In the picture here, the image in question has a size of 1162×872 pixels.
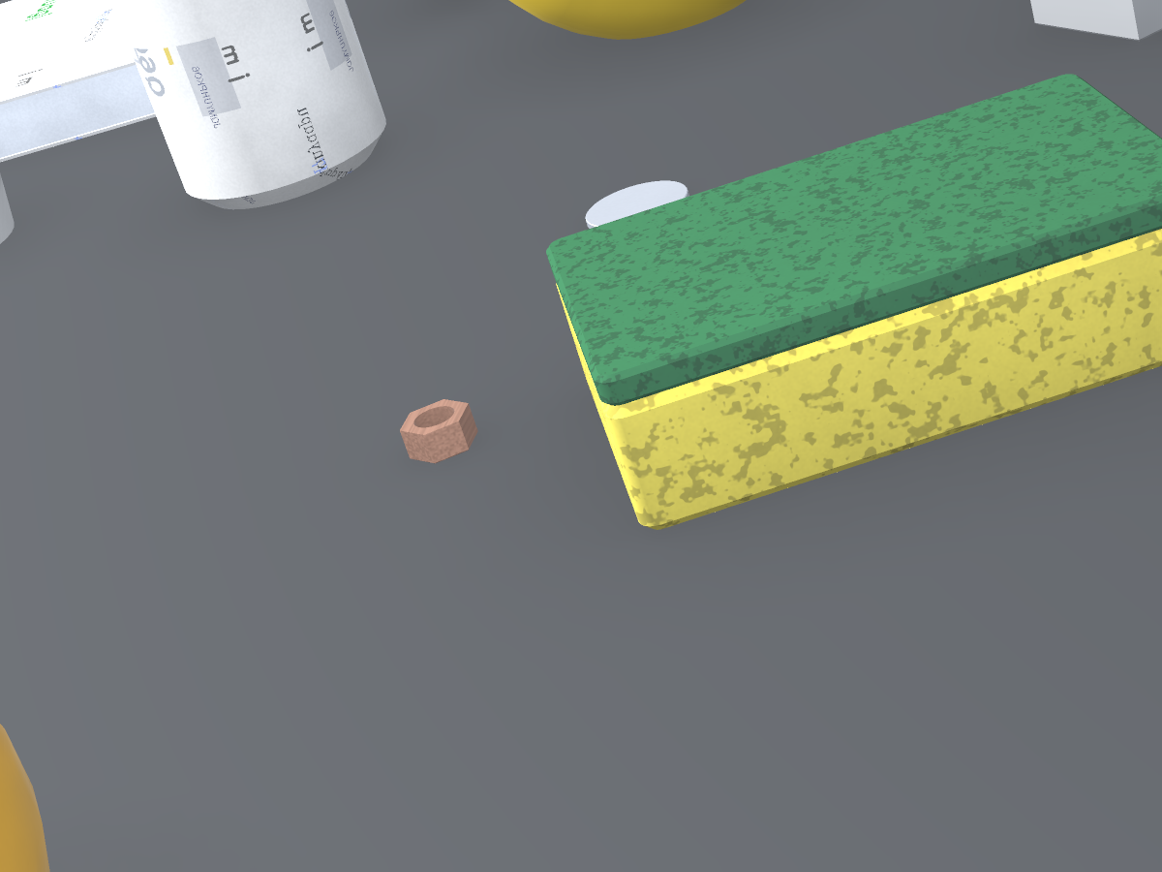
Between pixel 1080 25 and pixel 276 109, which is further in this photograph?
pixel 276 109

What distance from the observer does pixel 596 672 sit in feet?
1.138

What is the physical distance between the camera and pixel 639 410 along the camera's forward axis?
0.370 metres

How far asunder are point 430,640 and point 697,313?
0.073 m

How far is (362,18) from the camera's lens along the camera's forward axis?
30.23 inches

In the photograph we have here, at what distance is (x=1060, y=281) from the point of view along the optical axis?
14.60 inches

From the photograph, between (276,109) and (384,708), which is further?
(276,109)

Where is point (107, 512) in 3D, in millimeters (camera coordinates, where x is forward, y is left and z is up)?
(456, 99, -16)

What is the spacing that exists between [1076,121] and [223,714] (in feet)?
0.625

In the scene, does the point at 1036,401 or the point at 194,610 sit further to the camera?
the point at 194,610

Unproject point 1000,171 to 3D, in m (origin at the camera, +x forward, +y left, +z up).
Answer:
(0.397, -0.076, 0.048)

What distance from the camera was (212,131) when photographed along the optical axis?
59.5 cm

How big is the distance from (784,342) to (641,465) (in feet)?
0.106

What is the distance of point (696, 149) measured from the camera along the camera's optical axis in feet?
1.803

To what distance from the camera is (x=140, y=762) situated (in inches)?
14.28

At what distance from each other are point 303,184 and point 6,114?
0.576 ft

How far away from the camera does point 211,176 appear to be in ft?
1.981

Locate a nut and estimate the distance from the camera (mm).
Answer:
(439, 431), 429 mm
